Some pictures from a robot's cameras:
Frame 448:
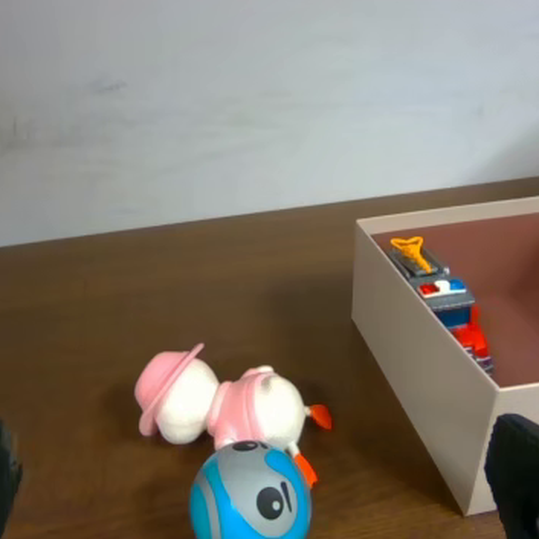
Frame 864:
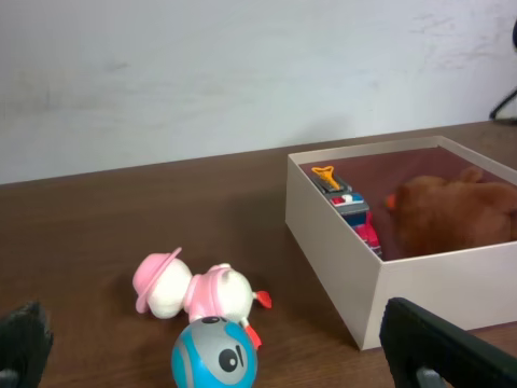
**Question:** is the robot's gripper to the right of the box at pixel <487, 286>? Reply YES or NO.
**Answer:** NO.

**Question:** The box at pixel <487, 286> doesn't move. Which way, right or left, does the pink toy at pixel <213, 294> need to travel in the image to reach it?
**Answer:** Right.

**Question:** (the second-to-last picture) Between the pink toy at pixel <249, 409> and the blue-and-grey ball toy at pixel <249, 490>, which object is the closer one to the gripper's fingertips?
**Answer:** The blue-and-grey ball toy.

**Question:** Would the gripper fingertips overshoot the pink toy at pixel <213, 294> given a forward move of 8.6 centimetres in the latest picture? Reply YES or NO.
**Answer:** NO.

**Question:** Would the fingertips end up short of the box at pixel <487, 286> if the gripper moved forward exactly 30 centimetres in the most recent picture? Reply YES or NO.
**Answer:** NO.

